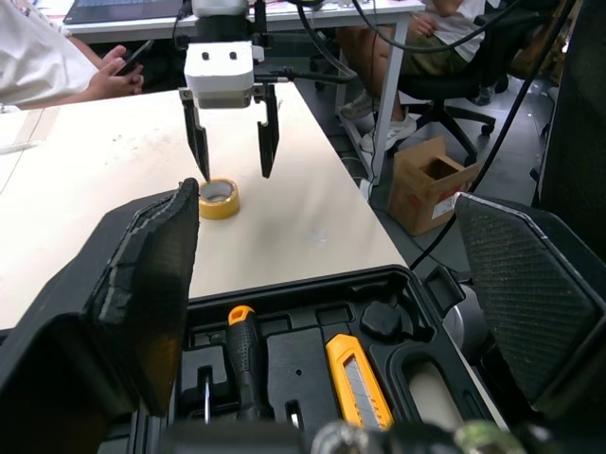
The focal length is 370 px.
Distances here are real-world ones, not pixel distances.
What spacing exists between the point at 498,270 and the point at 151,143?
553 millimetres

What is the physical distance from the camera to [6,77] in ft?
2.294

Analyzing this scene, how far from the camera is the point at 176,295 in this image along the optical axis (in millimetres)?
77

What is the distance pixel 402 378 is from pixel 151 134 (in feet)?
1.689

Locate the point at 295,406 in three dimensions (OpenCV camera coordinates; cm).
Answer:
(-0.6, 11.6, 23.4)

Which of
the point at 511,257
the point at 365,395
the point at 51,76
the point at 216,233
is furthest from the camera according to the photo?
the point at 51,76

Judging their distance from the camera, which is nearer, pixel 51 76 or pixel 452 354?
pixel 452 354

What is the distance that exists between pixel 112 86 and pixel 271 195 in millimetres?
618

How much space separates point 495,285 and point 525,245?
14 millimetres

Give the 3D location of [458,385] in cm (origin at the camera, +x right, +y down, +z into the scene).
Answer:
(9.9, 10.4, 23.6)

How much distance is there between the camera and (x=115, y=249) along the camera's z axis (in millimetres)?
62

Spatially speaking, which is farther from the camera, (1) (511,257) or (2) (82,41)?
(2) (82,41)

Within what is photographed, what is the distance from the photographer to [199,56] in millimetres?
257

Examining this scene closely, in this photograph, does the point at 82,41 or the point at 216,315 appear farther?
the point at 82,41

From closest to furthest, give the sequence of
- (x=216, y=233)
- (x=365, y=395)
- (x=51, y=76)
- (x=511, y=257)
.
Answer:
(x=511, y=257) < (x=365, y=395) < (x=216, y=233) < (x=51, y=76)

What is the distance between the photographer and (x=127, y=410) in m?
0.066

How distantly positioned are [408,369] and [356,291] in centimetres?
7.2

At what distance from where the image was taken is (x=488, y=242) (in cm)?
8.5

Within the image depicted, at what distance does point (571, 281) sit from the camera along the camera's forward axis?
6.0 cm

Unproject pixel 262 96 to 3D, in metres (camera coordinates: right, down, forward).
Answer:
(-0.036, -0.110, 0.314)

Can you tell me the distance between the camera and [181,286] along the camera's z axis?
0.080 meters

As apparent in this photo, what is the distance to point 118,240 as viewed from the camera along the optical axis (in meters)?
0.064

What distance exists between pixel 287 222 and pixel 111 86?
672mm
